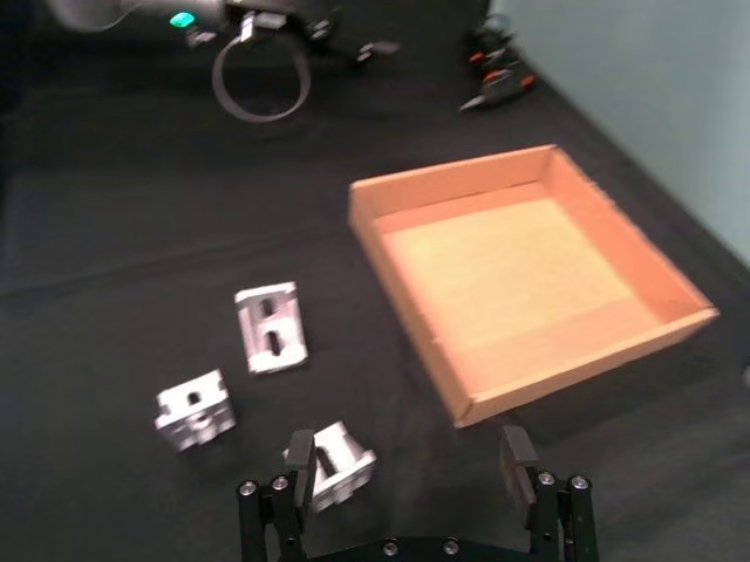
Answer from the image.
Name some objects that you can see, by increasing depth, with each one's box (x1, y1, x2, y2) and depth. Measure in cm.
silver metal bracket: [155, 370, 236, 451], 24.4 cm
silver metal bracket: [311, 422, 376, 512], 25.7 cm
silver metal bracket: [236, 282, 308, 373], 31.6 cm
cardboard box: [350, 146, 717, 426], 37.9 cm
black orange tool: [459, 26, 537, 111], 54.0 cm

